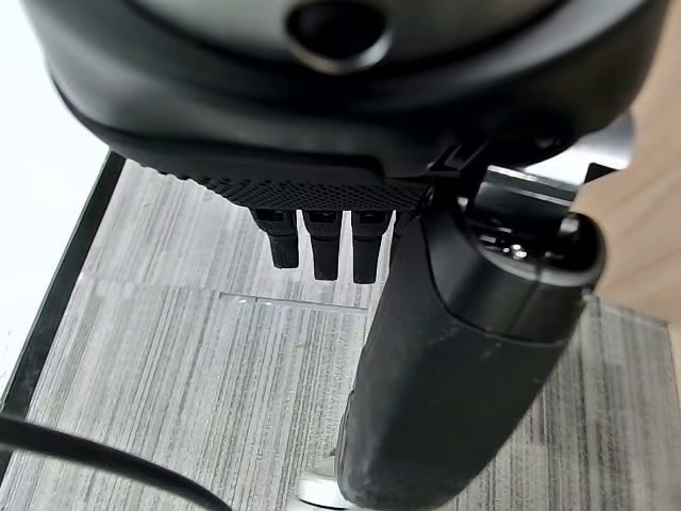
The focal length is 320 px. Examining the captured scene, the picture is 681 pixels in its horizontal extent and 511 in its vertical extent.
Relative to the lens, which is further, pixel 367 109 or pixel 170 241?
pixel 170 241

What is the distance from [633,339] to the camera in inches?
20.15

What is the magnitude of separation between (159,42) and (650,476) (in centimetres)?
67.5

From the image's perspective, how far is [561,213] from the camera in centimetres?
5.5

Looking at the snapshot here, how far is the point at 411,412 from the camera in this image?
6.8cm

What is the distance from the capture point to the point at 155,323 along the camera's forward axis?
1.927 ft

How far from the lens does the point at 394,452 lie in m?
0.079

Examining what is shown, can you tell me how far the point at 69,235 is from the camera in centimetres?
63.7

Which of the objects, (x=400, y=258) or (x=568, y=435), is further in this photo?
(x=568, y=435)

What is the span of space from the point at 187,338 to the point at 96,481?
0.825 feet

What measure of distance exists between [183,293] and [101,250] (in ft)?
0.695

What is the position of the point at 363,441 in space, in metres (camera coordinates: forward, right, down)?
(0.084, 0.002, 0.045)

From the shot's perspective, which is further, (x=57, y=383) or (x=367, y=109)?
(x=57, y=383)

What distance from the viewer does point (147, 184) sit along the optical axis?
0.708 m

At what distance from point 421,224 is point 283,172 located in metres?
0.029

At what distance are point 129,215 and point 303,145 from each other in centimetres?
78.3

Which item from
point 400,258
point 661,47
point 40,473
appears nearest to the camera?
point 400,258

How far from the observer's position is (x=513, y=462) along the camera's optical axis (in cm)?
46.7

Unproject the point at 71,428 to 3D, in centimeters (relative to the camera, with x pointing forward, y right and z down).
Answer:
(53.3, -47.2, 26.7)

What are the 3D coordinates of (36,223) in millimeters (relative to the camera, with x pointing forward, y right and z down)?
(580, -577, -81)

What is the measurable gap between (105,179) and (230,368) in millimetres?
508

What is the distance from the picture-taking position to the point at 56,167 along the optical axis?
0.608m

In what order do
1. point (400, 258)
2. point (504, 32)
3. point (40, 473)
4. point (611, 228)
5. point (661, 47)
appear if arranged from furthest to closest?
point (40, 473), point (611, 228), point (661, 47), point (400, 258), point (504, 32)
